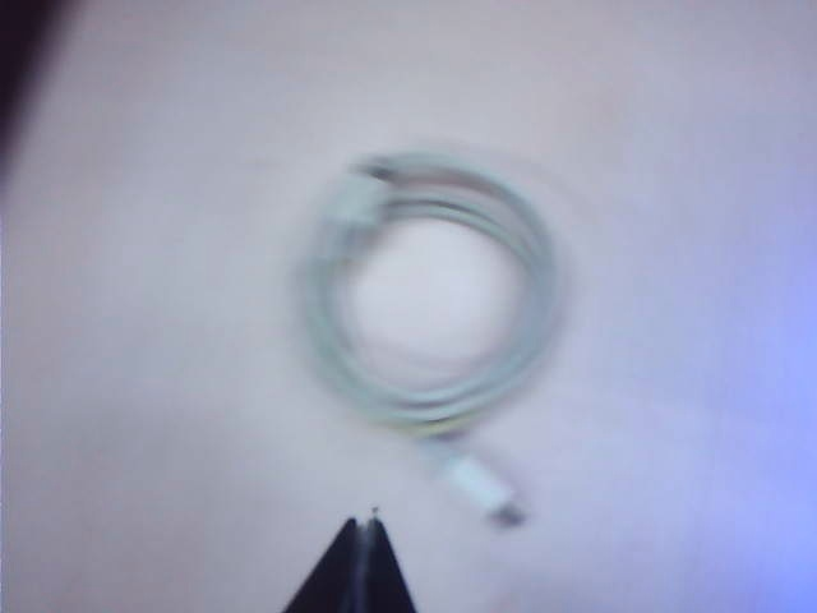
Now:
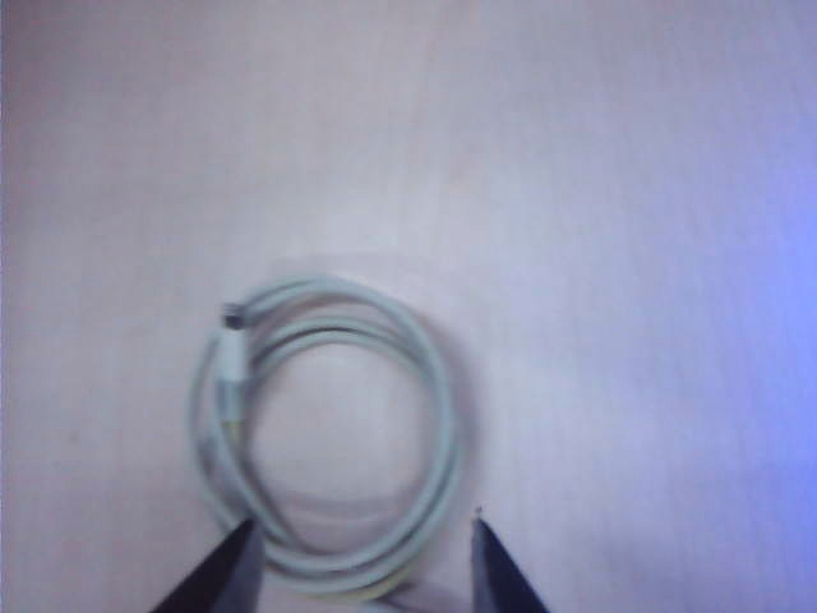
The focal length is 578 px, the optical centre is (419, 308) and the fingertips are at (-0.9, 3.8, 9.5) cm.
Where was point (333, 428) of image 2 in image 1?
[434, 291]
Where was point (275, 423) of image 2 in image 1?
[385, 272]
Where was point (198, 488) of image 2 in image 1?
[305, 304]
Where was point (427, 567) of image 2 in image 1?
[483, 424]
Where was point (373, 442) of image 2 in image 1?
[467, 310]
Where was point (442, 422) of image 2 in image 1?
[543, 300]
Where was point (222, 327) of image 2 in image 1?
[364, 175]
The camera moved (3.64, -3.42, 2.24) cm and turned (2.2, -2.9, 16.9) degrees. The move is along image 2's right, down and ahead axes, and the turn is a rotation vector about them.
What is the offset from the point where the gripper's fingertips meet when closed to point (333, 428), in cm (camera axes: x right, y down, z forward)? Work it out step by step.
Same point in image 1: (434, 291)
Lens distortion: small
With the camera's turn undone = (434, 291) rotated by (-2.2, 2.9, -16.9) degrees = (461, 305)
Parallax in x = 461 - 333 = 128 px
Pixels from centre = 461 - 419 = 42 px
Depth = (focal length * move right - pixels from centre * move ahead) / parallax = (578 * 3.64 - 42 * 2.24) / 128 = (2103.92 - 94.08) / 128 = 2009.84 / 128 = 15.7 cm
Right of the camera = (x - centre x) * depth / focal length = (333 - 419) * 15.7 / 578 = -2.3 cm
Down from the camera = (y - centre y) * depth / focal length = (428 - 308) * 15.7 / 578 = 3.3 cm
From the fingertips = (right, down, depth) - fingertips = (-2.3, 3.3, 15.7) - (-0.9, 3.8, 9.5) = (-1.4, -0.5, 6.2) cm
Between the fingers? no
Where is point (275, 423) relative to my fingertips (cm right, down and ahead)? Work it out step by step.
Same point in image 1: (385, 272)
Lens distortion: small
With the camera's turn undone = (385, 272) rotated by (-2.2, 2.9, -16.9) degrees = (408, 301)
Parallax in x = 408 - 275 = 133 px
Pixels from centre = 408 - 419 = -11 px
Depth = (focal length * move right - pixels from centre * move ahead) / parallax = (578 * 3.64 - (-11) * 2.24) / 133 = (2103.92 - (-24.64)) / 133 = 2128.56 / 133 = 16.0 cm
Right of the camera = (x - centre x) * depth / focal length = (275 - 419) * 16.0 / 578 = -4.0 cm
Down from the camera = (y - centre y) * depth / focal length = (423 - 308) * 16.0 / 578 = 3.2 cm
From the fingertips = (right, down, depth) - fingertips = (-4.0, 3.2, 16.0) - (-0.9, 3.8, 9.5) = (-3.1, -0.6, 6.5) cm
Between the fingers? no
